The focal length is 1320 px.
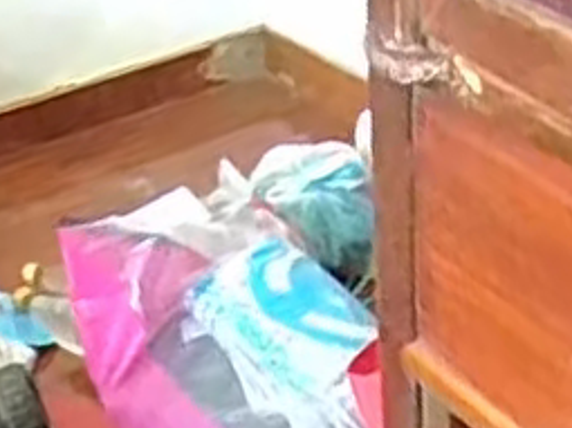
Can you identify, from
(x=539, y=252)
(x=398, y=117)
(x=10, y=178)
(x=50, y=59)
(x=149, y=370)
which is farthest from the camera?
(x=50, y=59)

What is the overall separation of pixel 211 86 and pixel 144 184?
0.237 metres

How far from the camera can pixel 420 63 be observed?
2.831 ft

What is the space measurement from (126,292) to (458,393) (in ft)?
1.660

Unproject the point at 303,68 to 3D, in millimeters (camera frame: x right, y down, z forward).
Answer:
(31, -260, 2377)

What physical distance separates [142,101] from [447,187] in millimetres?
1372

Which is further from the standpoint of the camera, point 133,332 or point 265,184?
point 265,184

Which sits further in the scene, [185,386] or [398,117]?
[185,386]

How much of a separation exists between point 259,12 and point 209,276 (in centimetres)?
104.5

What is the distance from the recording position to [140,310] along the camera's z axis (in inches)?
54.67

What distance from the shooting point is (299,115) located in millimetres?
2365

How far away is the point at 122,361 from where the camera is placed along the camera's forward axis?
4.544 ft

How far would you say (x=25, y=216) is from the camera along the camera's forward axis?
203.5cm

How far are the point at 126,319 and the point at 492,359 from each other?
556mm

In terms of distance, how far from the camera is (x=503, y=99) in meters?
0.812

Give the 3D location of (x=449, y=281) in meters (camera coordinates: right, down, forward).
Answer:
(0.115, 0.048, 0.941)

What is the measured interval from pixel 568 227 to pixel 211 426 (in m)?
0.578

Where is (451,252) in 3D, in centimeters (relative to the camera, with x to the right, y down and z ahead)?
(11.4, 2.7, 92.5)

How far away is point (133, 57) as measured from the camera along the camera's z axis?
91.07 inches

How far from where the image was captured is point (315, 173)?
1.801m

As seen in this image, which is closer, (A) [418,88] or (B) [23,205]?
(A) [418,88]

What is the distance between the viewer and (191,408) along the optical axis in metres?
1.325

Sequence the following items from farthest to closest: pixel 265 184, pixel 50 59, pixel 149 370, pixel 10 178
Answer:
1. pixel 50 59
2. pixel 10 178
3. pixel 265 184
4. pixel 149 370
